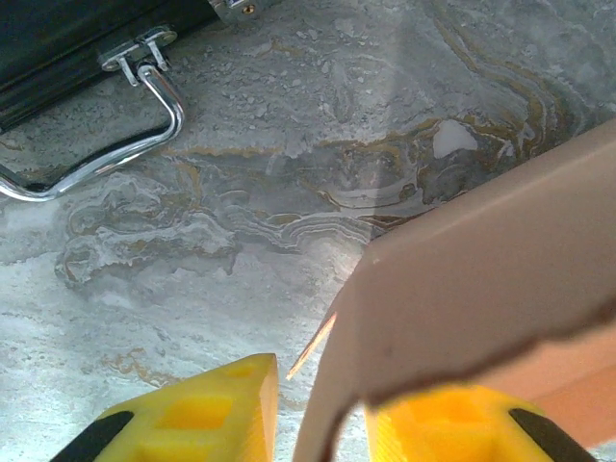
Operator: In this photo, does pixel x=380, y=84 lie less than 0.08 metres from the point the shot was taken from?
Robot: no
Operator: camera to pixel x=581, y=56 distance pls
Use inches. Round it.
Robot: 7 inches
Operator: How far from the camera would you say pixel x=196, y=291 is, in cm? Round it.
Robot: 21 centimetres
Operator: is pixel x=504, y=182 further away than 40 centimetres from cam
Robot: no
